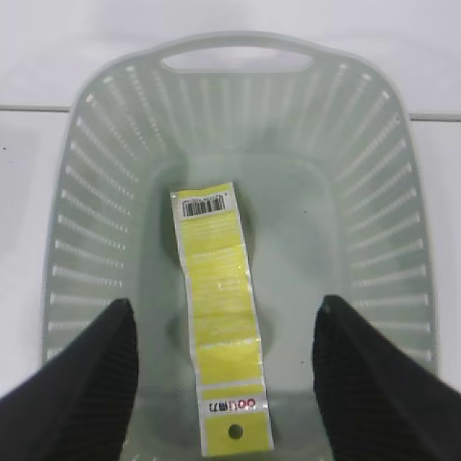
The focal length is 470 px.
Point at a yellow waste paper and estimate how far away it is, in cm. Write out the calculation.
Pixel: (223, 328)
Edges: (189, 323), (256, 315)
Apparent span = √((256 - 189)² + (323 - 315)²) = 67 px
Real span ≈ 3.8 cm
Depth = focal length · real span / apparent span = 470 · 3.8 / 67 = 26.7 cm
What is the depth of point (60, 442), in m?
0.069
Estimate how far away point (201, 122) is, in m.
0.268
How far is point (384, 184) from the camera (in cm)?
22.8
